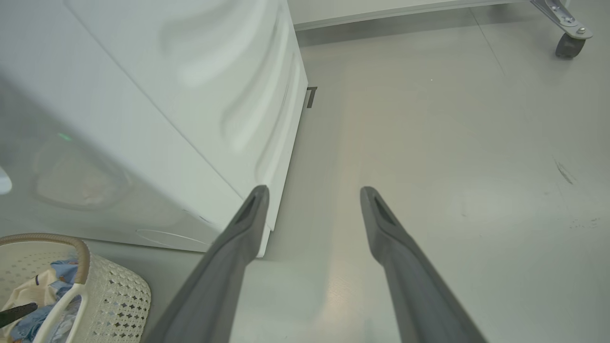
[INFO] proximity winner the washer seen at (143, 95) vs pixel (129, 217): the washer seen at (143, 95)
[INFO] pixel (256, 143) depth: 331 mm
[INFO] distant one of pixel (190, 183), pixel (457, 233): pixel (457, 233)
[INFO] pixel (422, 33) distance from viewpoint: 654 mm
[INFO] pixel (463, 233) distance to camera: 329 mm
